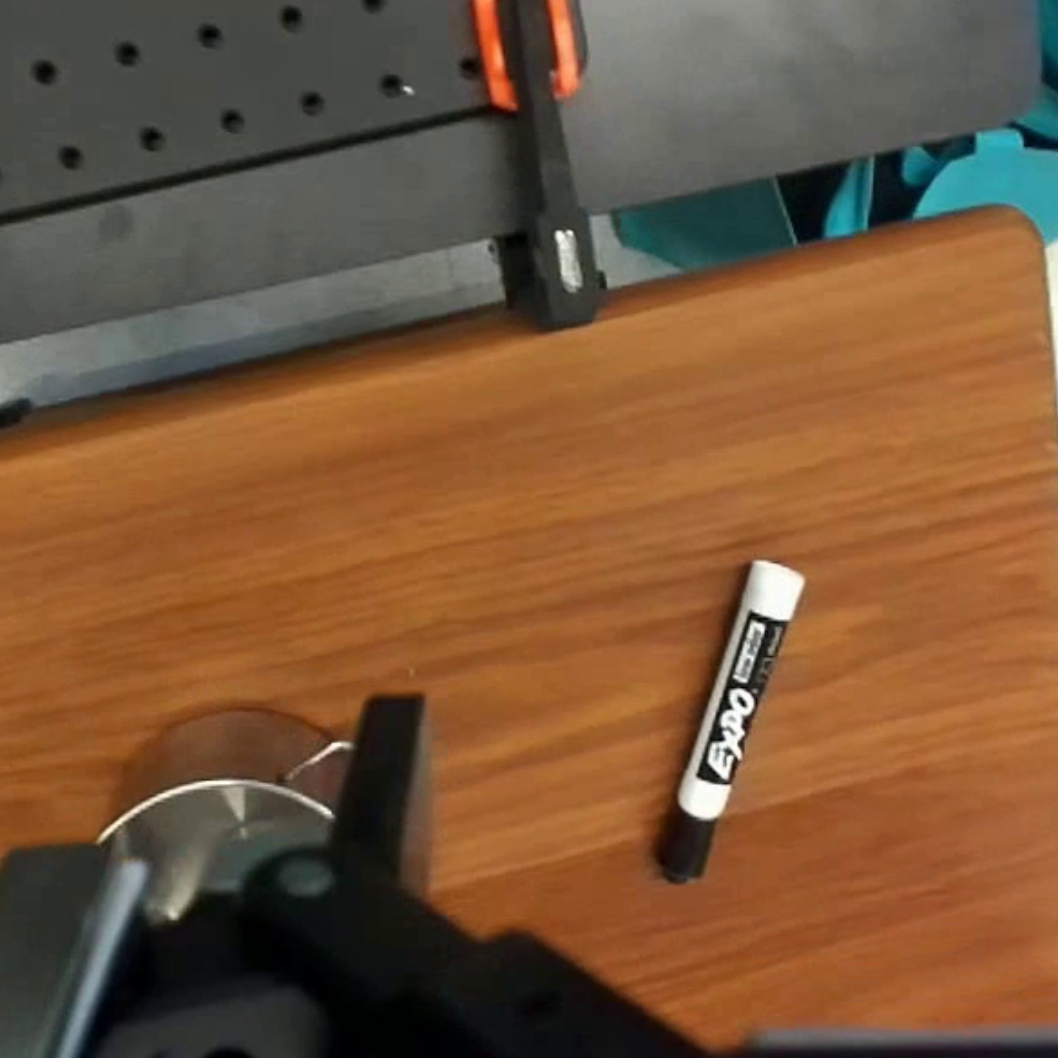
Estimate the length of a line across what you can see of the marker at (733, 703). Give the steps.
Physical size ~ 12.6 cm
Endpoints: (676, 882), (779, 564)
Apparent size = sqrt((779 - 676)**2 + (882 - 564)**2) = 334 px
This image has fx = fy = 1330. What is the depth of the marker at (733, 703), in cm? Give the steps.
Distance = focal length * physical size / apparent size = 1330 * 12.6 / 334 = 50.2 cm
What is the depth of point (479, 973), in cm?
9.8
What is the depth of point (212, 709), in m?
0.460
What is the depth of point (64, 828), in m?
0.465
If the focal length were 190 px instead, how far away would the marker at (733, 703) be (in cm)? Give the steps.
Distance = focal length * physical size / apparent size = 190 * 12.6 / 334 = 7.2 cm
